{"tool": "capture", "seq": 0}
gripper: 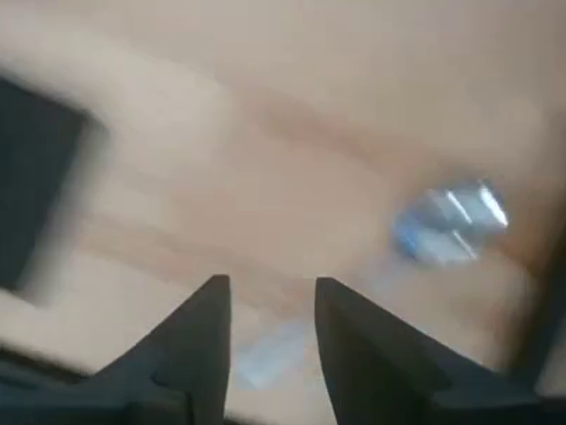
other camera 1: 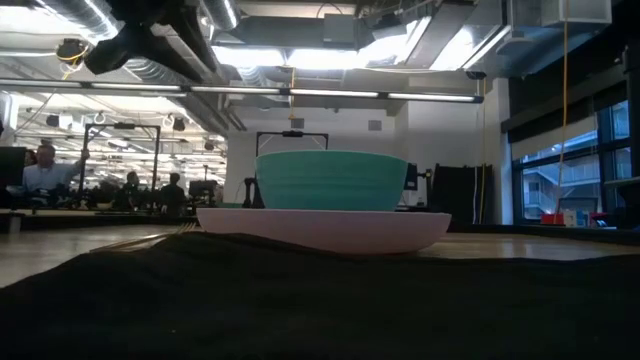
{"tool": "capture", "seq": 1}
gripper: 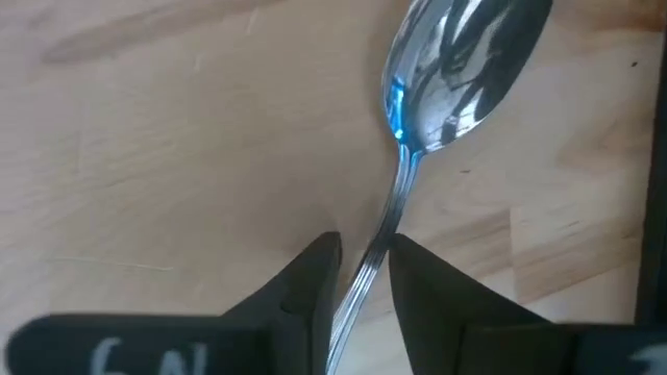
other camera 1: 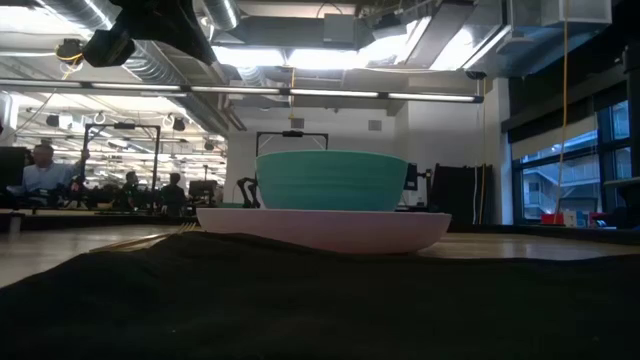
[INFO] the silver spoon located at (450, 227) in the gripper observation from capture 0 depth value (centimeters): 28.2
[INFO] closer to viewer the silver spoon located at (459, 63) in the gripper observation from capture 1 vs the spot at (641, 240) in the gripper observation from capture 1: silver spoon located at (459, 63) in the gripper observation from capture 1
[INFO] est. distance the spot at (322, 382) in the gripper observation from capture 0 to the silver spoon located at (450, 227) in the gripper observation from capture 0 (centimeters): 12.3
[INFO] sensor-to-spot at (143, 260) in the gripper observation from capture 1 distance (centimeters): 9.5
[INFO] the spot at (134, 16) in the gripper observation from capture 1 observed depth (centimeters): 8.1
